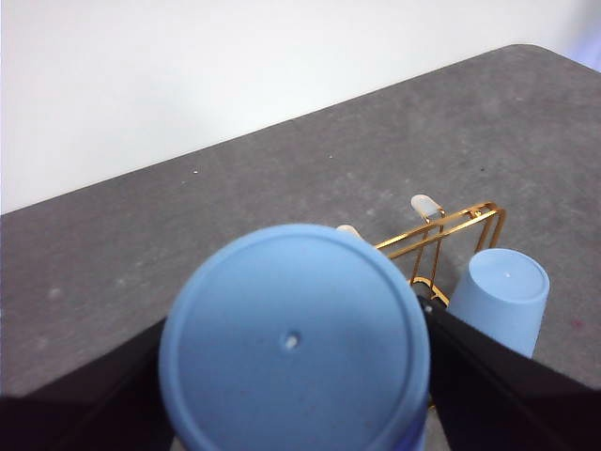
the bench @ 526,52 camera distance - 87.6 cm
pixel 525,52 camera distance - 87.7 cm
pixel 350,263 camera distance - 10.1 cm
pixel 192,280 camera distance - 10.2 cm
